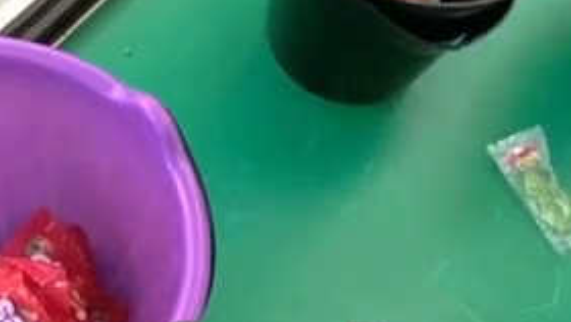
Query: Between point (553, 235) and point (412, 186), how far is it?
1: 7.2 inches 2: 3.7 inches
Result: 2
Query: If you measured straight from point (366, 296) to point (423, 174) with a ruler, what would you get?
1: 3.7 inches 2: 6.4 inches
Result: 1
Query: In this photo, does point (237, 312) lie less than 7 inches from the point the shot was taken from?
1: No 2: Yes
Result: 1
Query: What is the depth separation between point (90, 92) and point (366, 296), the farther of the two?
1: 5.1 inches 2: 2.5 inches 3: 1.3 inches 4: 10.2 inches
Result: 1
